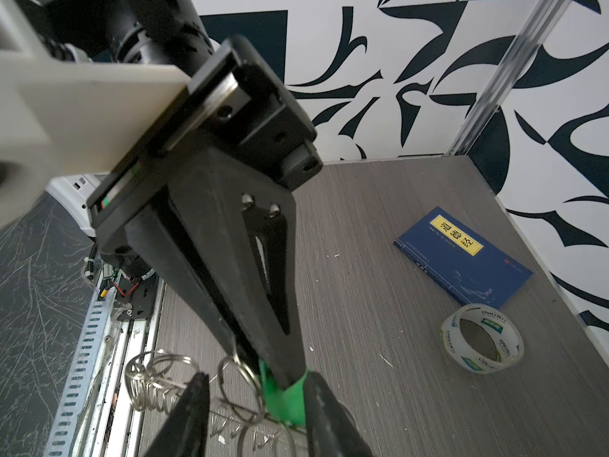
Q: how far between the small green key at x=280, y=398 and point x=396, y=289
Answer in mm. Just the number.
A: 472
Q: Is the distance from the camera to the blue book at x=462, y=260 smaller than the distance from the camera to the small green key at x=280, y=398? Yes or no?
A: No
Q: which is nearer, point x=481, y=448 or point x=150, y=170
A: point x=150, y=170
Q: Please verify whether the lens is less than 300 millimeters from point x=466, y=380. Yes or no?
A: No
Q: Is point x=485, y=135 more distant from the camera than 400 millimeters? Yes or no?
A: Yes
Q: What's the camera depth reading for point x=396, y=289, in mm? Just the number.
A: 536
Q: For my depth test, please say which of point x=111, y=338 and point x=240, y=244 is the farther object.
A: point x=111, y=338
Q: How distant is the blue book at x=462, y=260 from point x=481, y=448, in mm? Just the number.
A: 273
